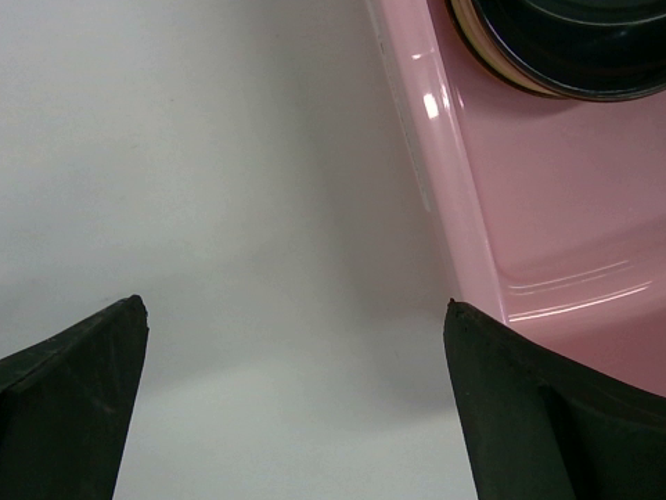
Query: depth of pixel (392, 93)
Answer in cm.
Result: 32 centimeters
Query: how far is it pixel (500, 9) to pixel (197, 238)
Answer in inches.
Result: 8 inches
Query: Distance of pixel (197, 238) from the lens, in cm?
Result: 33 centimeters
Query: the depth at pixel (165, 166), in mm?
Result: 320 millimeters
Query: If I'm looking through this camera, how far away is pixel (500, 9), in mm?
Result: 258 millimeters
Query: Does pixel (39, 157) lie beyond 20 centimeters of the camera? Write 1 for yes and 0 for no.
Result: 1
